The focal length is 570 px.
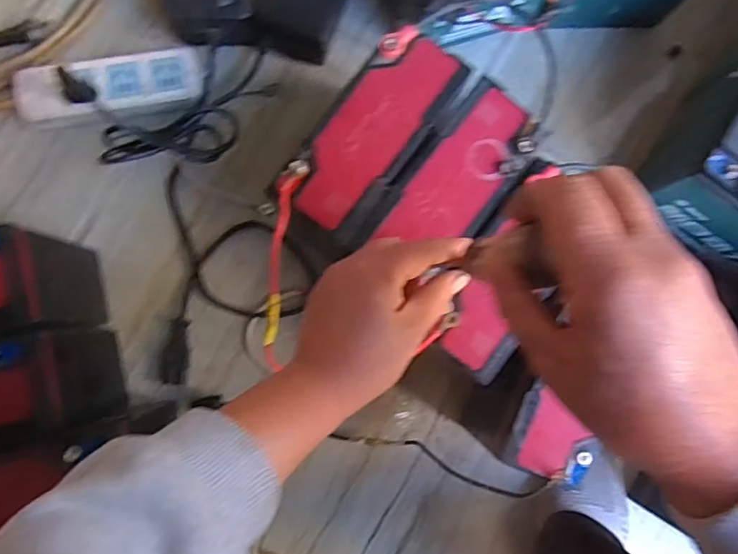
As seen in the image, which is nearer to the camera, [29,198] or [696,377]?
[696,377]

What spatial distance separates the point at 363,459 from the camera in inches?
22.79

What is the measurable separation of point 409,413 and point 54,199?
41.8 cm

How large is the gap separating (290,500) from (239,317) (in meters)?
0.191

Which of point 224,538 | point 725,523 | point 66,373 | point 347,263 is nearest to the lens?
point 725,523

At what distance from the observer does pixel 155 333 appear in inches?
22.69

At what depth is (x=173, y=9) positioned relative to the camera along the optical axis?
1.867 ft

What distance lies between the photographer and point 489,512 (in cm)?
58.6

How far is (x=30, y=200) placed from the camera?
23.39 inches

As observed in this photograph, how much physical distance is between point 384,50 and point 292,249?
0.733 ft

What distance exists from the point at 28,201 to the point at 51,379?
233mm

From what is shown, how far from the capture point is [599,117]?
65.0 cm

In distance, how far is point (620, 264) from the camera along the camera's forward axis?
200 millimetres

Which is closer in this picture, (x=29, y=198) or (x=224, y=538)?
(x=224, y=538)

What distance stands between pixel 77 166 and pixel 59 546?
466 millimetres

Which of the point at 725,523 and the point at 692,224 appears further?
the point at 692,224

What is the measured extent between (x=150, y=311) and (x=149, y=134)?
17.0 centimetres

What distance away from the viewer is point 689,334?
201 mm

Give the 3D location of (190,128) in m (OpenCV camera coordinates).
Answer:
(-0.168, -0.140, 0.560)

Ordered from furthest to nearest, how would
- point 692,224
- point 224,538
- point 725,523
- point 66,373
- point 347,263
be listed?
point 692,224, point 66,373, point 347,263, point 224,538, point 725,523

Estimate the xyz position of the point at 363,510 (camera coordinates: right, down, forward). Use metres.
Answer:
(-0.004, 0.242, 0.579)

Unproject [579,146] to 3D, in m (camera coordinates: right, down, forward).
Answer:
(0.237, -0.144, 0.630)

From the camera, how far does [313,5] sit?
1.846 feet
